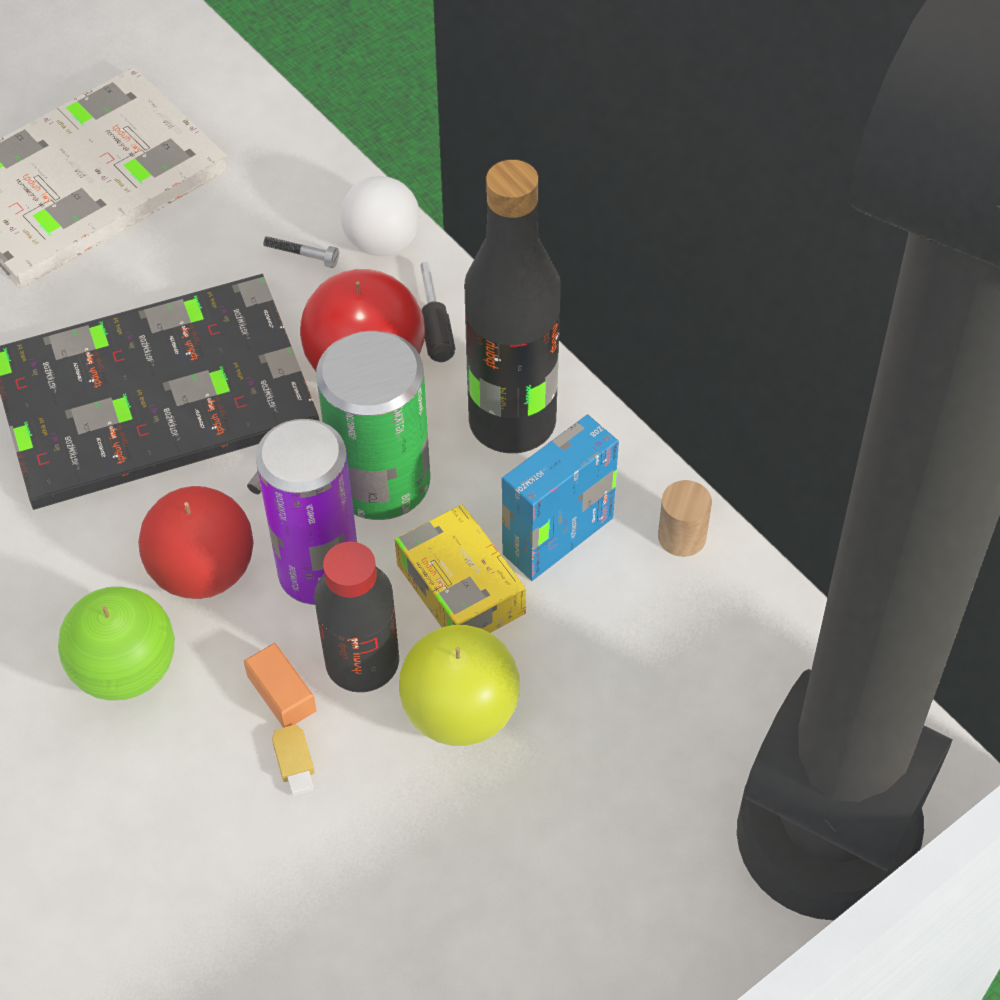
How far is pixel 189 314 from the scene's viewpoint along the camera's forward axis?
4.367 ft

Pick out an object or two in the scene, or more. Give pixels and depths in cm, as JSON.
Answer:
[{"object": "ball", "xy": [380, 216], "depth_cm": 133.2}, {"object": "bottle", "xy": [512, 319], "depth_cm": 116.1}]

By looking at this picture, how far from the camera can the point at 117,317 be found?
1330 mm

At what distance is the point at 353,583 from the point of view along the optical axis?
3.564 feet

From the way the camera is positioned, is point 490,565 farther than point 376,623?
Yes

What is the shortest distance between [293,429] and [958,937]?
48.9cm

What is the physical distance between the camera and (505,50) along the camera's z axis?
6.352ft

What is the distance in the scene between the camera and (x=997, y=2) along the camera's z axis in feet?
1.930

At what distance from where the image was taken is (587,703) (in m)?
1.168

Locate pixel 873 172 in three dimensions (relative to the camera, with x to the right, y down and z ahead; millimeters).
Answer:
(117, -102, 594)

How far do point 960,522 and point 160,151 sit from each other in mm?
839

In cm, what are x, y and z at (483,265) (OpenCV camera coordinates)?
(-1.0, -14.2, 115.0)

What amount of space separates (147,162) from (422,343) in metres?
0.285

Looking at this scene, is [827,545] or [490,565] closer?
[490,565]

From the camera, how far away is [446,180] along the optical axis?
221.6 cm

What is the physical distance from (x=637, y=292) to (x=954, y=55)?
140.9 centimetres

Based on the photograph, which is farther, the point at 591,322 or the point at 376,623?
the point at 591,322

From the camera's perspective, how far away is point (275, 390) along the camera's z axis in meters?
1.292
